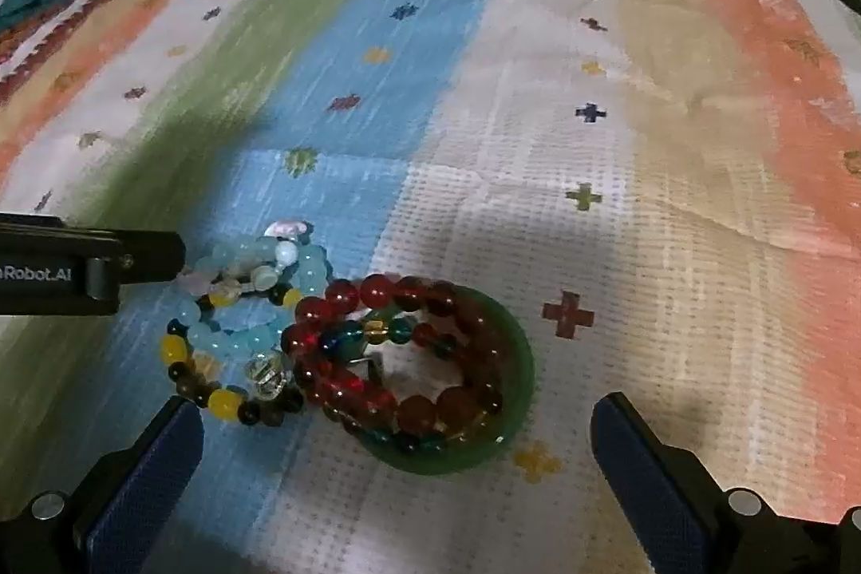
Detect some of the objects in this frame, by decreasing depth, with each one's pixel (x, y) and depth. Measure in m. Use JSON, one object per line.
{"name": "light blue bead bracelet", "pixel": [271, 267], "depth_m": 0.212}
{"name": "red bead bracelet", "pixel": [333, 330], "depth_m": 0.178}
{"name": "green bangle", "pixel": [482, 441], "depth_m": 0.161}

